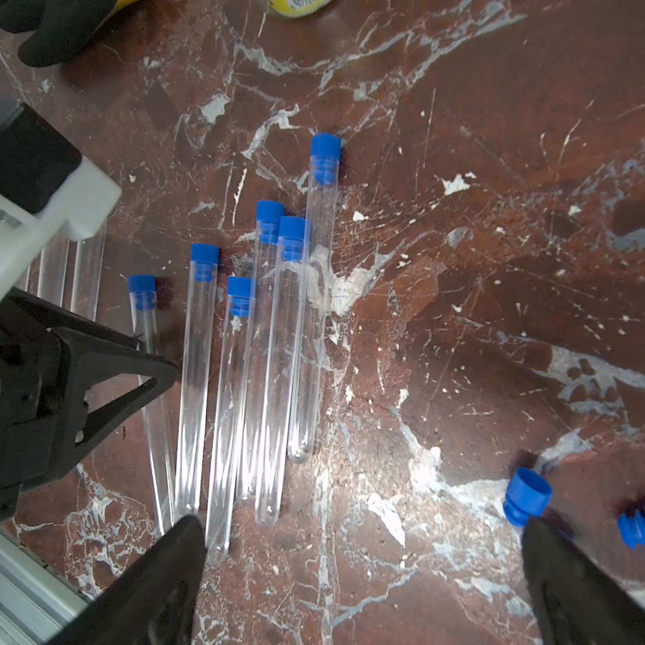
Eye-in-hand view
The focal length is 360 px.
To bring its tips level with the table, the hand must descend 9.0 cm.
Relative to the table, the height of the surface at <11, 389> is 9.9 cm.
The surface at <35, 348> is 8.7 cm above the table.
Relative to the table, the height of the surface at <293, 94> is 0.0 cm.
